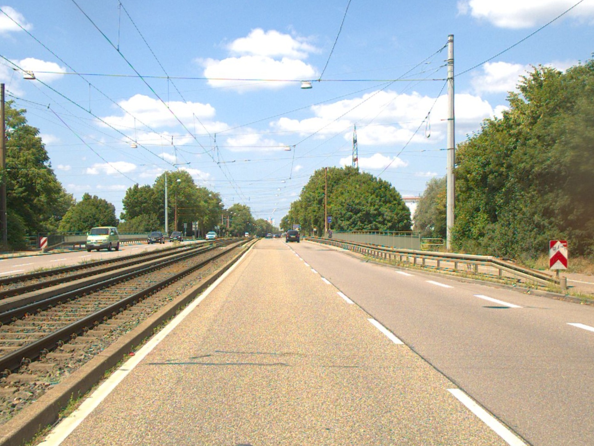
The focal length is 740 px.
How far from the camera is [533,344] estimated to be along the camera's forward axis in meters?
10.4

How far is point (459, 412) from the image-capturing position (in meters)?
6.26

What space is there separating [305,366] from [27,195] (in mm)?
59467

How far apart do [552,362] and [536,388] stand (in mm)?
1696

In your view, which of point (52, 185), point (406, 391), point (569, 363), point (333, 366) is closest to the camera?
point (406, 391)

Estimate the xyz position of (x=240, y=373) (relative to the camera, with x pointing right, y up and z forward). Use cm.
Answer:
(-60, -152, 782)

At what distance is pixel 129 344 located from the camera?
29.5 ft

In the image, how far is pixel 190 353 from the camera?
8.91m

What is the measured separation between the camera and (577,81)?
3067 centimetres

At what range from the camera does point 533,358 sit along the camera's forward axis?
904 cm

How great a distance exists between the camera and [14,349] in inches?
356

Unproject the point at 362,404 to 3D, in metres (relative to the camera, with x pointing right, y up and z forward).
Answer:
(0.57, -1.51, 6.45)

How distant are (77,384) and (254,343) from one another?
357cm

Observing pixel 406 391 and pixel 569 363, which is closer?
pixel 406 391

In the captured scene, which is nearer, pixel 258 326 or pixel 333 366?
pixel 333 366

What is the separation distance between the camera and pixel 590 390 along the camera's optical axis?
23.8ft

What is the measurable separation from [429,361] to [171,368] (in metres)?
3.02

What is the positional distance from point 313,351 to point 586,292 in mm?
11275

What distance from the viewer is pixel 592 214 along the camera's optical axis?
88.9ft

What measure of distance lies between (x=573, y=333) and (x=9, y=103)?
190 feet

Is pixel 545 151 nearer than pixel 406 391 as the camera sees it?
No

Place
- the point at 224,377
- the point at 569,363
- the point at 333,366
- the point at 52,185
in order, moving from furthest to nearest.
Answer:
the point at 52,185 > the point at 569,363 > the point at 333,366 > the point at 224,377

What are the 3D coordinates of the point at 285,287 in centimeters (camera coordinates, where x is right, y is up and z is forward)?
(-30, -164, 1958)
